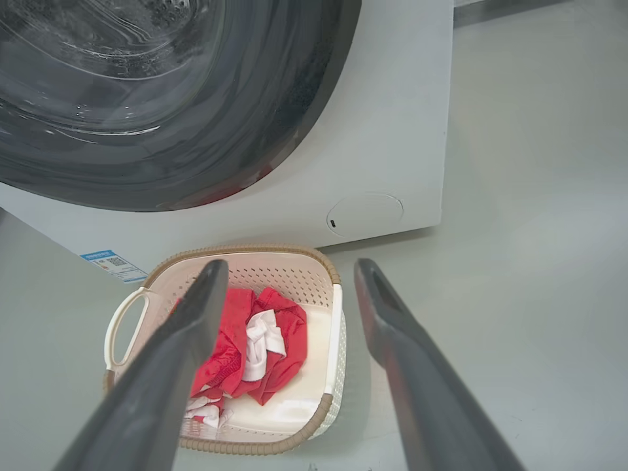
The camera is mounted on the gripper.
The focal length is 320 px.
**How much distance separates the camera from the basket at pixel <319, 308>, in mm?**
490 mm

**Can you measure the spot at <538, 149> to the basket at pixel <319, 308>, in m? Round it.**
0.47 m

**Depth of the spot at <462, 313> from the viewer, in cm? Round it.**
45 cm

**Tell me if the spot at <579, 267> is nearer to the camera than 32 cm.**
no

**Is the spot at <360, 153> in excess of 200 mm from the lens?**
yes

